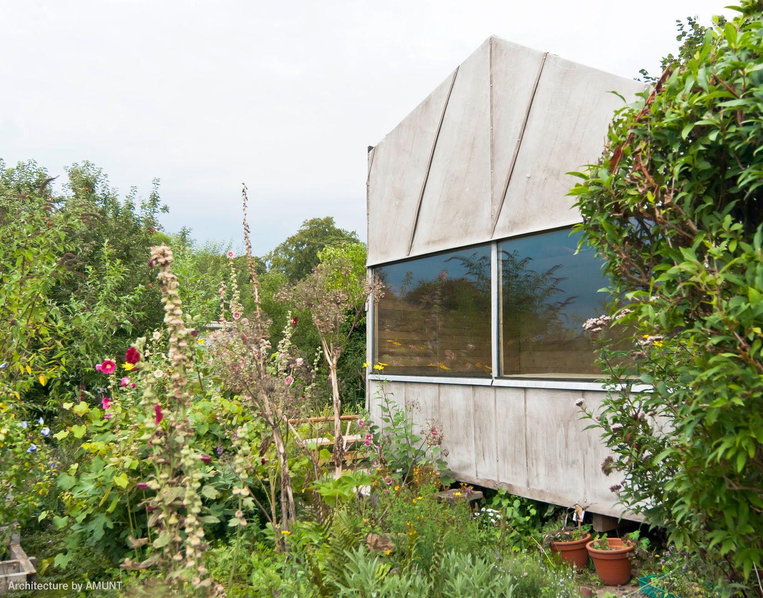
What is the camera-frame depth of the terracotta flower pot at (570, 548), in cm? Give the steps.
Opposite edges: (550, 550), (587, 550)
True span across the view: about 26.3 cm
Span in the image = 587 - 550 = 37 px
Focal length: about 480 px
Distance = focal length * true span / span in the image = 480 * 26.3 / 37 = 341.2 cm
